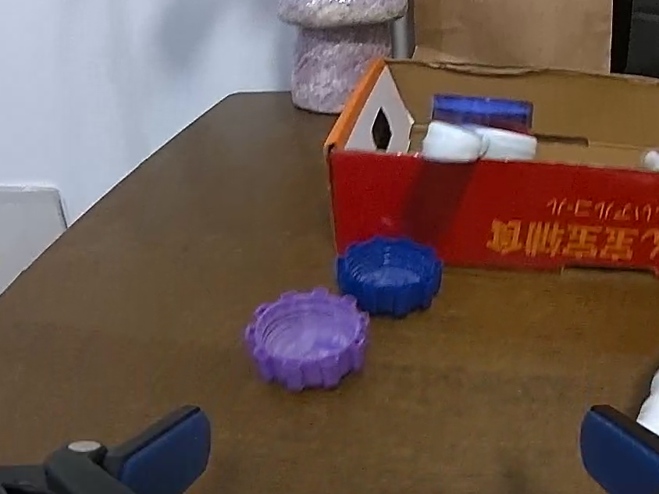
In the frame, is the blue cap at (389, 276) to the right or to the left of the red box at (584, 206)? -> left
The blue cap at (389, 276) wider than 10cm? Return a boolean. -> false
